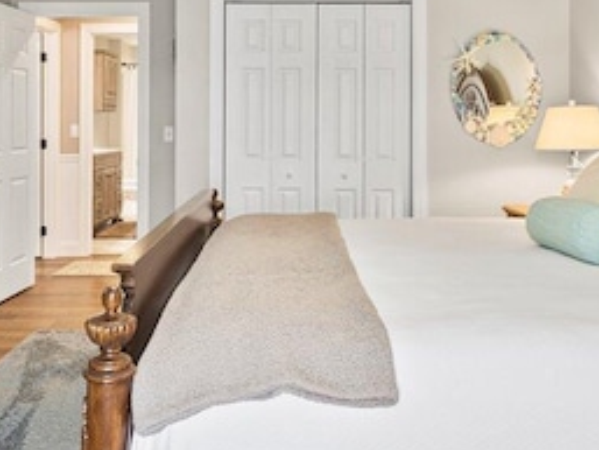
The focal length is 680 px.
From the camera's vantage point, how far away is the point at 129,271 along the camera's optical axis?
155 cm

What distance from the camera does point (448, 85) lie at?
442 cm

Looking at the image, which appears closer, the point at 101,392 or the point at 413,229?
the point at 101,392

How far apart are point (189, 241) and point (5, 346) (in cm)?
187

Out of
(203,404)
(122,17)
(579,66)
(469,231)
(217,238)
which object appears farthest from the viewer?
(122,17)

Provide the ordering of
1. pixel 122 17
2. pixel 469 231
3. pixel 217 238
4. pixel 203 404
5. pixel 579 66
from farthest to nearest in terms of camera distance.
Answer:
pixel 122 17 → pixel 579 66 → pixel 469 231 → pixel 217 238 → pixel 203 404

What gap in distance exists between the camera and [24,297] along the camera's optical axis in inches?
188

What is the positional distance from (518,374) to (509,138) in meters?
3.31

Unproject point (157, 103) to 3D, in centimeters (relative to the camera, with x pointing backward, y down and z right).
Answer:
(-509, -95, -110)

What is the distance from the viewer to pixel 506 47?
4386 mm

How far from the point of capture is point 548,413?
1.40m

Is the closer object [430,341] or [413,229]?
[430,341]

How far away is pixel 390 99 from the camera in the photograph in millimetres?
4460

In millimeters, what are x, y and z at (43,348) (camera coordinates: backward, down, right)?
(-3692, 644, -1384)

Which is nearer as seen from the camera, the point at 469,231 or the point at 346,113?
the point at 469,231

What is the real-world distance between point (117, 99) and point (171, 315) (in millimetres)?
7580

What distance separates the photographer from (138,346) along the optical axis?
1.74 meters

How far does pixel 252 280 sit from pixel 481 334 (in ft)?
1.89

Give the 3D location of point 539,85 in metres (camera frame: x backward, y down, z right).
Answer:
(-4.42, -0.93, 1.55)

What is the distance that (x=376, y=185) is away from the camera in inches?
179

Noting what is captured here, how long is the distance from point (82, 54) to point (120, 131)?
2585 mm

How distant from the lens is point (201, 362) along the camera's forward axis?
4.38ft

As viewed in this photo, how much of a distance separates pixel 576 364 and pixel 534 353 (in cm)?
8
